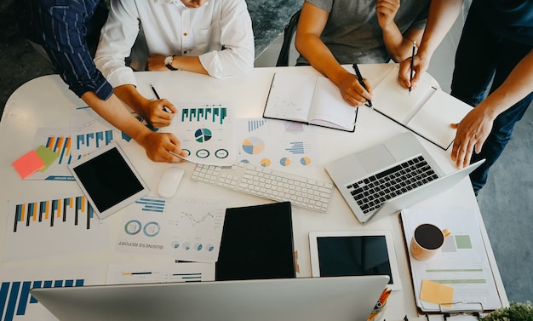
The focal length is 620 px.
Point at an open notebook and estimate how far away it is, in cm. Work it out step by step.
Pixel: (420, 108)
Endpoints: (375, 87), (458, 122)
Size in pixels = √((458 - 375)² + (122 - 87)²) = 90 px
Actual size ≈ 20.0 cm
Distance from the camera = focal length × actual size / size in pixels = 620 × 20.0 / 90 = 137.8 cm
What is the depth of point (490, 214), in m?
1.82
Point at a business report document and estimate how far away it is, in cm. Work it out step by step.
Pixel: (453, 260)
Endpoints: (426, 209), (477, 309)
Size in pixels = √((477 - 426)² + (309 - 209)²) = 112 px
Actual size ≈ 21.4 cm
Distance from the camera = focal length × actual size / size in pixels = 620 × 21.4 / 112 = 118.5 cm
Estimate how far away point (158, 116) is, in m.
1.33
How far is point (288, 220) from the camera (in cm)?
119.2
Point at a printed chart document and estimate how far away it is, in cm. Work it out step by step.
Pixel: (174, 228)
Endpoints: (121, 229), (223, 226)
Size in pixels = √((223 - 121)² + (229 - 226)²) = 102 px
Actual size ≈ 20.2 cm
Distance from the camera = focal length × actual size / size in pixels = 620 × 20.2 / 102 = 122.8 cm
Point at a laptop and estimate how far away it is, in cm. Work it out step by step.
Pixel: (390, 176)
Endpoints: (335, 185), (484, 161)
Size in pixels = √((484 - 335)² + (185 - 161)²) = 151 px
Actual size ≈ 31.0 cm
Distance from the camera = focal length × actual size / size in pixels = 620 × 31.0 / 151 = 127.3 cm
